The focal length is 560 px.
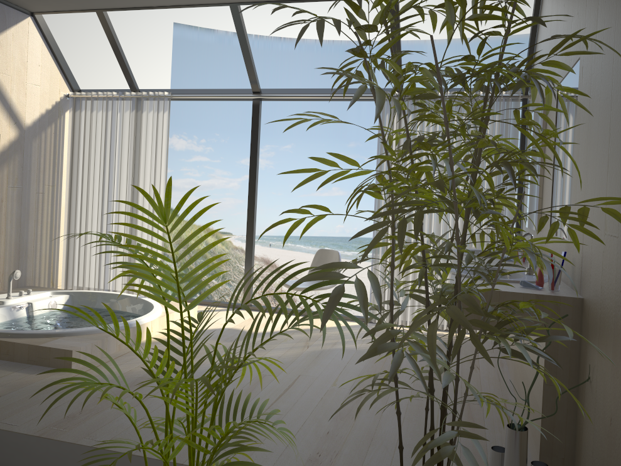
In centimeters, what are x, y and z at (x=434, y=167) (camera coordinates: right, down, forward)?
(25, -13, 113)

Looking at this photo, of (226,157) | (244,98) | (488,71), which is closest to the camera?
(488,71)

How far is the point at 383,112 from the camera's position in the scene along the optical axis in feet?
16.2

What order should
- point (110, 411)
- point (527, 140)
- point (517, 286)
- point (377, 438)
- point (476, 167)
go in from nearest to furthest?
point (476, 167) → point (517, 286) → point (377, 438) → point (110, 411) → point (527, 140)

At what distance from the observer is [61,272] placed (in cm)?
593

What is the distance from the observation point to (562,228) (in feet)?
9.34

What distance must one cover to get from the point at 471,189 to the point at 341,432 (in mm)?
1799

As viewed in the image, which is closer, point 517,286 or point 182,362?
point 517,286

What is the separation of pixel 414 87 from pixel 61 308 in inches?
185

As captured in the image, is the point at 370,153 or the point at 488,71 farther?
the point at 370,153

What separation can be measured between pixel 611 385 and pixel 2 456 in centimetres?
255

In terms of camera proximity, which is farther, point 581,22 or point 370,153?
point 370,153

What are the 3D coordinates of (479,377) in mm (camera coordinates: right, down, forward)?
(1112, 946, 3711)

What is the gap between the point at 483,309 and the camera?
1340 mm

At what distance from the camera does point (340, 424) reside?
2.84 m

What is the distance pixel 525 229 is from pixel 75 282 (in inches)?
175

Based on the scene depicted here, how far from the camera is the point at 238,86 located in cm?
1513

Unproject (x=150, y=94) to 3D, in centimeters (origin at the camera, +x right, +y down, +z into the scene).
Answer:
(-161, -139, 552)

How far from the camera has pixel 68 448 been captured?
250 centimetres

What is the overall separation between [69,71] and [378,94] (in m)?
5.52

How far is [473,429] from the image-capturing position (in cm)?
286

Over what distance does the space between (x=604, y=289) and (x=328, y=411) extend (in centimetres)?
159

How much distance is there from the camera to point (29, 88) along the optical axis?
5278 mm
